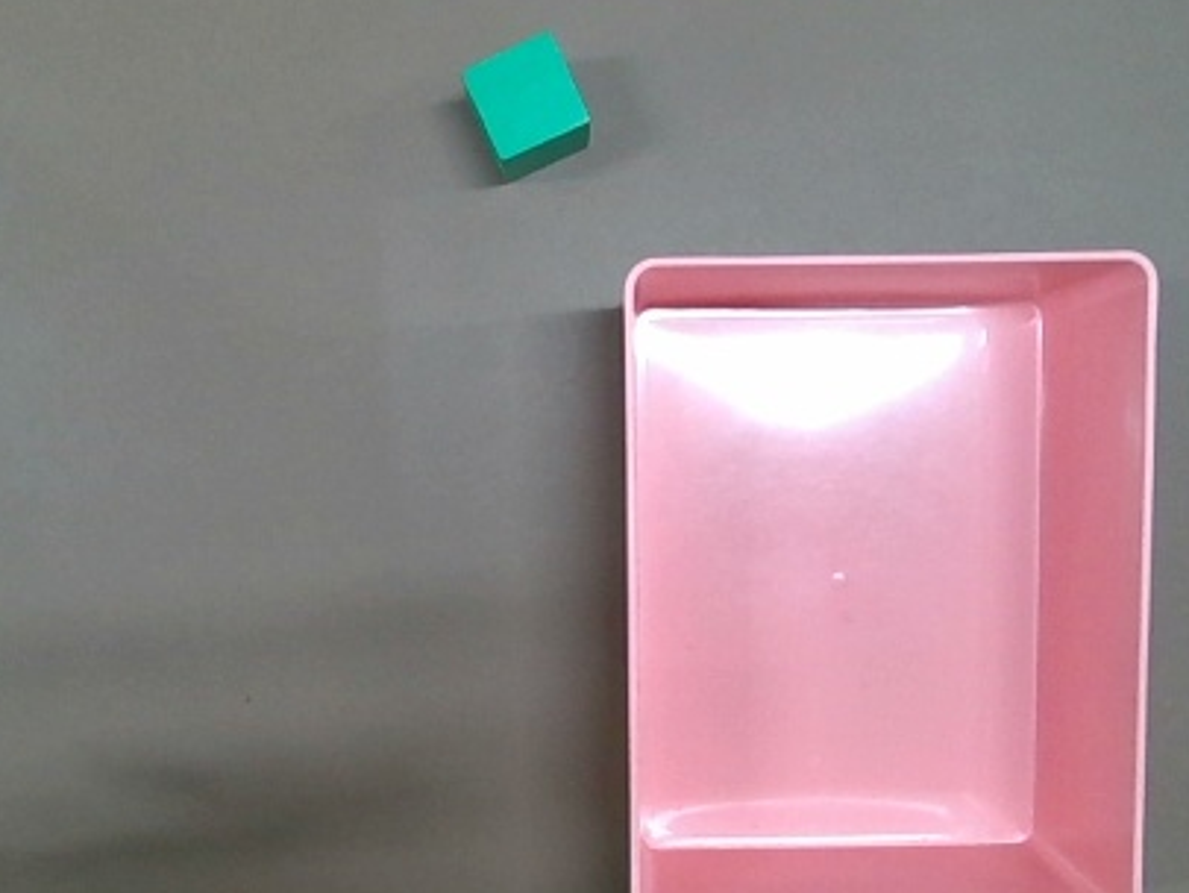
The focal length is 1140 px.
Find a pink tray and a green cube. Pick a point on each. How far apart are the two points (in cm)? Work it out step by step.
Pink tray: at (891, 450), depth ≈ 61.1 cm
Green cube: at (526, 98), depth ≈ 55.6 cm
Gap across the image ≈ 25.8 cm
Depth gap = 61.1 - 55.6 = 5.5 cm
Distance = √(gap across the image² + depth gap²) = √(25.8² + 5.5²) = 26.4 cm
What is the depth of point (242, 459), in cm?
61.8
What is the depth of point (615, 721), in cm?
62.8
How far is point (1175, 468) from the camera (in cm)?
61.0
